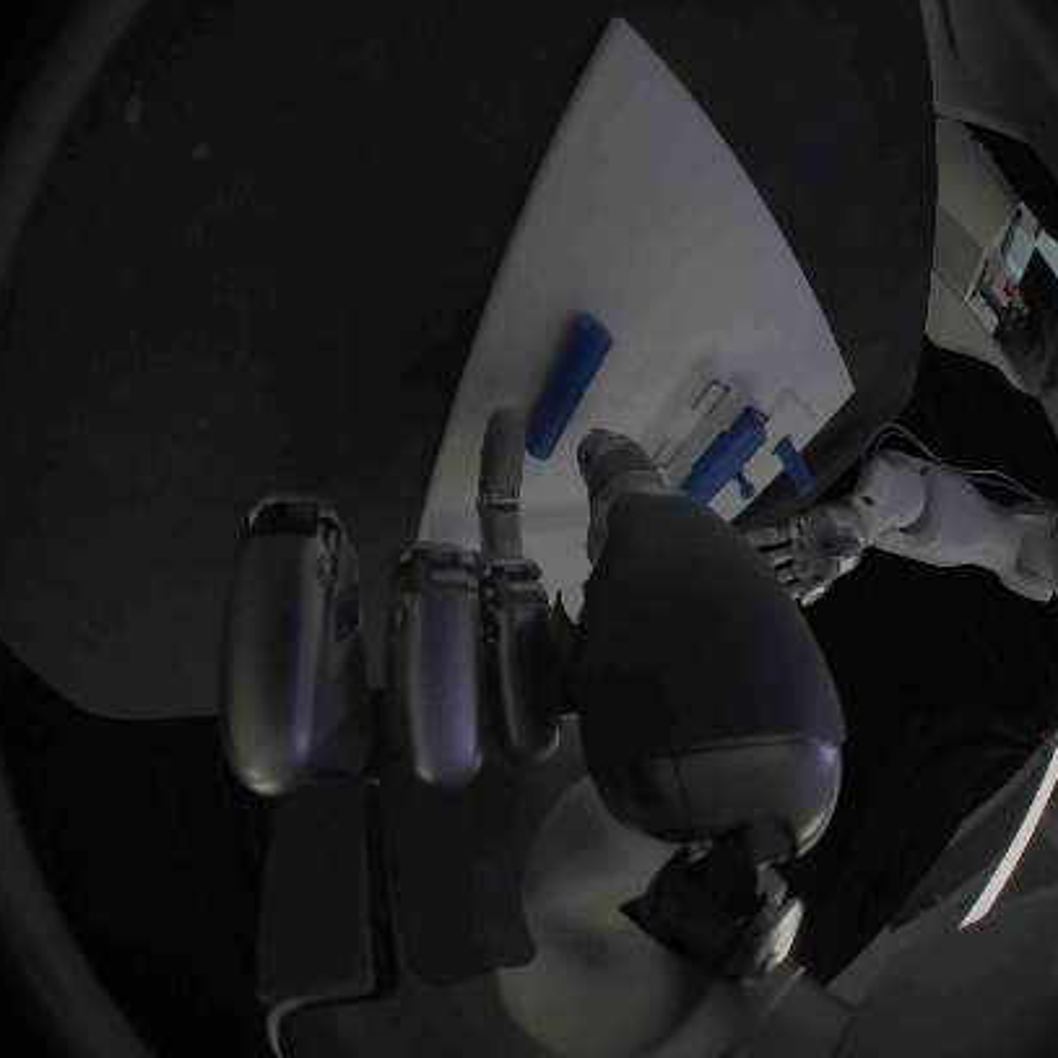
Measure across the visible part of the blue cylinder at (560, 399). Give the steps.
Actual span ≈ 5.2 cm
Opposite edges: (533, 455), (599, 323)
Span in pixels = √((599 − 533)² + (455 − 323)²) = 148 px
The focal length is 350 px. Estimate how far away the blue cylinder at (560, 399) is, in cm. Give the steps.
Distance = focal length × actual span ÷ span in pixels = 350 × 5.2 ÷ 148 = 12.3 cm
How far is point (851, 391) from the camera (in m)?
0.297
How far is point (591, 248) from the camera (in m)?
0.104
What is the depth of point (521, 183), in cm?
8.2
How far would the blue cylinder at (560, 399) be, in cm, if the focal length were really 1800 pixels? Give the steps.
Distance = focal length × actual span ÷ span in pixels = 1800 × 5.2 ÷ 148 = 63.2 cm
